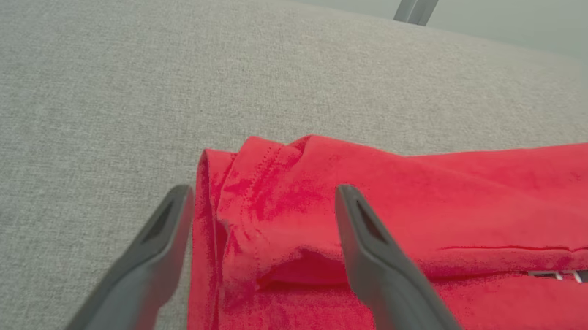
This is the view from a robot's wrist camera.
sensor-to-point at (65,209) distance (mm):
156
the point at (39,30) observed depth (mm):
250
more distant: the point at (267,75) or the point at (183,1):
point at (183,1)
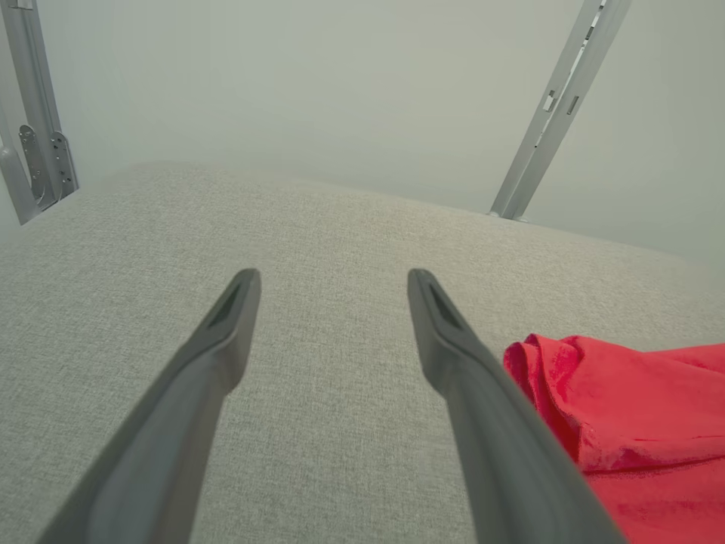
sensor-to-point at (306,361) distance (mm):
239
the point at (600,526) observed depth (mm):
54
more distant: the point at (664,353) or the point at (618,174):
point at (618,174)
